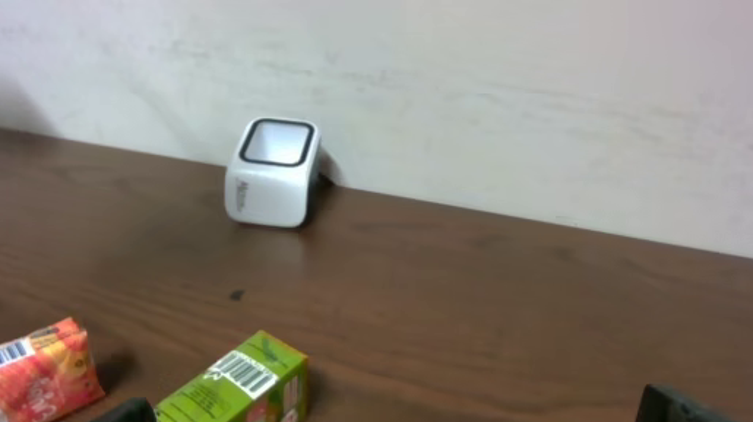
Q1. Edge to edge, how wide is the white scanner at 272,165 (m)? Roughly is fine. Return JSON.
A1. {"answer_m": 0.09}

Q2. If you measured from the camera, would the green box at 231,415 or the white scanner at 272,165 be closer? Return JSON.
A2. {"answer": "green box"}

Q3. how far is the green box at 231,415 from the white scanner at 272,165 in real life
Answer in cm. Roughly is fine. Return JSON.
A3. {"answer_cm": 31}

